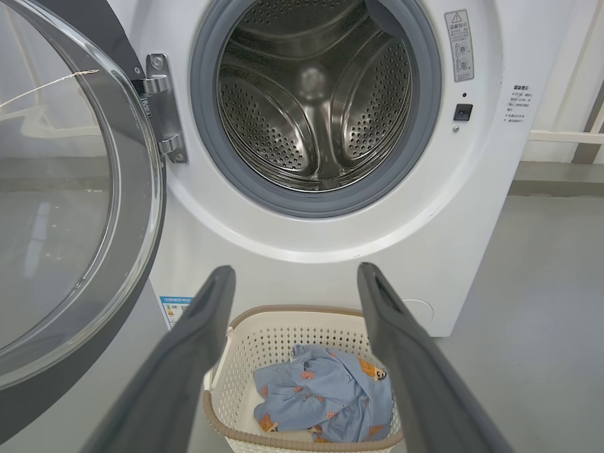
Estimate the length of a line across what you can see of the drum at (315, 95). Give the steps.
Actual size ≈ 25.1 cm
Endpoints: (219, 95), (410, 95)
Apparent size = 410 − 219 = 191 px
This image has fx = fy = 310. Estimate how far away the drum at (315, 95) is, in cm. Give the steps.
Depth = focal length × actual size / apparent size = 310 × 25.1 / 191 = 40.7 cm
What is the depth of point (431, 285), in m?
0.547
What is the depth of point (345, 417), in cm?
43.2
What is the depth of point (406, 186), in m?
0.465
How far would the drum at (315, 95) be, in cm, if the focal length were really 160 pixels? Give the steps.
Depth = focal length × actual size / apparent size = 160 × 25.1 / 191 = 21.0 cm
